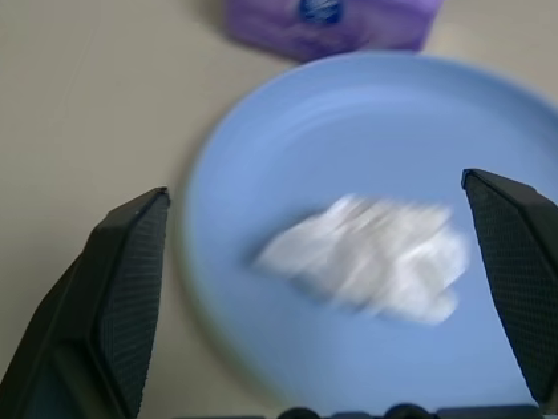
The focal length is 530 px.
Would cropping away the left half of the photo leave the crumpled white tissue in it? Yes.
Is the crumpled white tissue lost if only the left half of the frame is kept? Yes.
